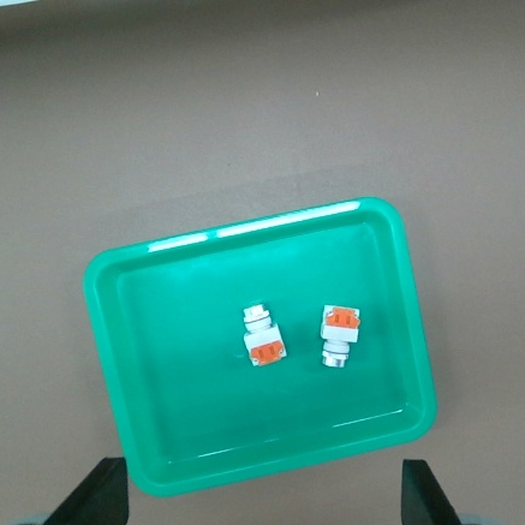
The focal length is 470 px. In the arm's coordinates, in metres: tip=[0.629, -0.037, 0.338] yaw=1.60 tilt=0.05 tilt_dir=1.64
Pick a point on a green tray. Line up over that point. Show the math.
Green tray: at (173, 361)
Spot straight below the gripper: (271, 328)
Offset right in the image ≈ -0.106 m
Offset up in the image ≈ -0.037 m
Image right, in the arm's axes = (cos(yaw), sin(yaw)) = (cos(1.60), sin(1.60)) = (-0.029, 1.000)
Image up, in the arm's axes = (-sin(yaw), cos(yaw)) = (-1.000, -0.029)
Move = offset right · image right + offset up · image up = -0.106 · (-0.029, 1.000) + (-0.037) · (-1.000, -0.029) = (0.040, -0.105) m
New position = tip + move = (0.629, -0.037) + (0.040, -0.105) = (0.669, -0.142) m
Length of the move = √(0.040² + (-0.105)²) = 0.112 m
Already lined up (within 0.02 m)? 0.112 ≥ 0.02, so no
